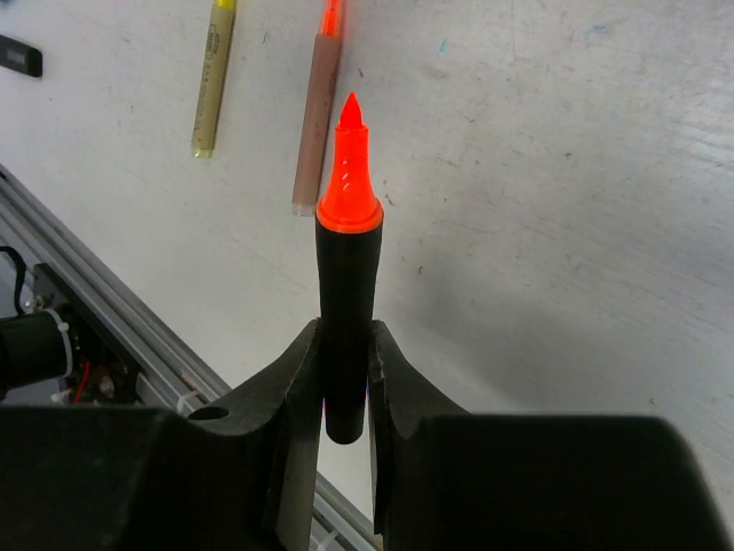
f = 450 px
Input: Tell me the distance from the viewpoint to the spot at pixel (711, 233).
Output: Close to 13.2 cm.
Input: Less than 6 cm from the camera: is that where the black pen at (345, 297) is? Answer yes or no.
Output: No.
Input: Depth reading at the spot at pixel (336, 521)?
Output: Estimated at 25.4 cm.
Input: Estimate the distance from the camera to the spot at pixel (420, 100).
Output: 18.2 cm from the camera.
